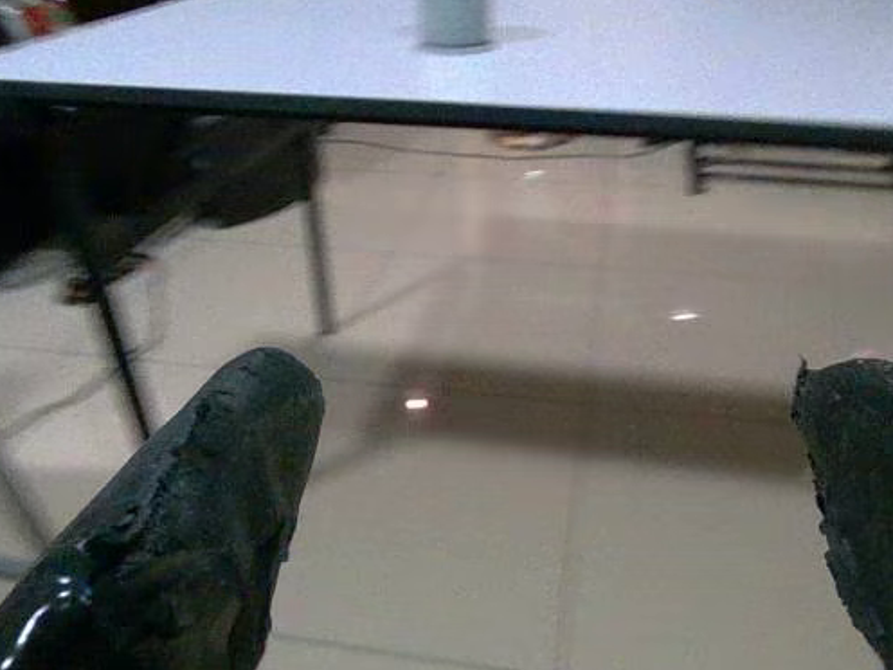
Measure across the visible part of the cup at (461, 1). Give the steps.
Physical size: about 6.5 cm
Edges: (420, 1), (487, 1)
Size in pixels = 487 - 420 = 67 px
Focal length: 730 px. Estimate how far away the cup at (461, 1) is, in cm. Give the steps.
Depth = focal length * physical size / size in pixels = 730 * 6.5 / 67 = 70.8 cm
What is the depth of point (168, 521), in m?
0.065
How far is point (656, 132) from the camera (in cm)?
52.0
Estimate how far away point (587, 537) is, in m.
1.001
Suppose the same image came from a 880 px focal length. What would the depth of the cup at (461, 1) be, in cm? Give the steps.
Depth = focal length * physical size / size in pixels = 880 * 6.5 / 67 = 85.4 cm
